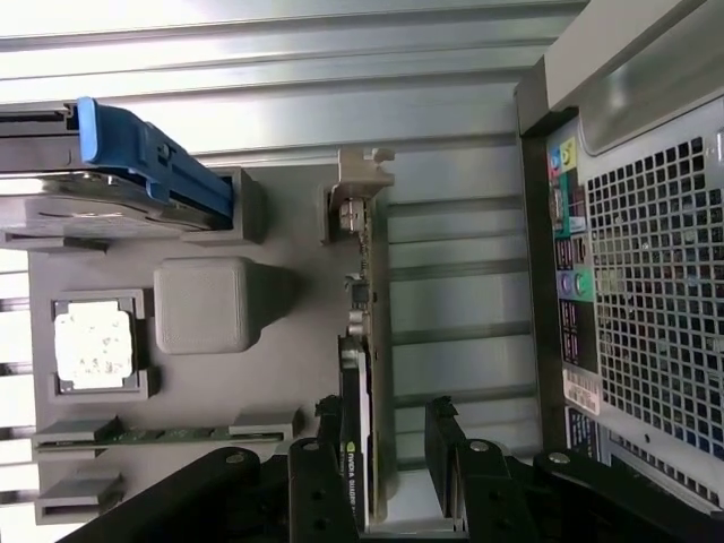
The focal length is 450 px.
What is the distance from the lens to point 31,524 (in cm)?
27.8

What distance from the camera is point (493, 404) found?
0.28 metres

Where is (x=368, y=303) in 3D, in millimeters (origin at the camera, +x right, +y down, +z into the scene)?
(3, 12, 192)

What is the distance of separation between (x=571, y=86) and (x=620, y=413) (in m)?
0.15

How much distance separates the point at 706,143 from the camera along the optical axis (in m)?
0.15

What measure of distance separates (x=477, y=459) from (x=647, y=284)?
131 mm

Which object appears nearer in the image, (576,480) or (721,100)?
(576,480)

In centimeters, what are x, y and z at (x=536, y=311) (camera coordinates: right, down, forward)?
(10.3, 2.0, 26.1)

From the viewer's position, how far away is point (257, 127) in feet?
0.91

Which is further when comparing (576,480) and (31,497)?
(31,497)

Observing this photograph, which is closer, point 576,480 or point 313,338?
point 576,480

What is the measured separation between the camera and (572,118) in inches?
8.99

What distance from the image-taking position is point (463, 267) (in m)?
0.28

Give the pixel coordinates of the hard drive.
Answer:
[78,209]

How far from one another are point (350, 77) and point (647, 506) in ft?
0.86

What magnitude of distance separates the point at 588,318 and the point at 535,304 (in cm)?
3.6

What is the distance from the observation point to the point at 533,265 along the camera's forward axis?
10.23 inches

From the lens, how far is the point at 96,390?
25.8cm
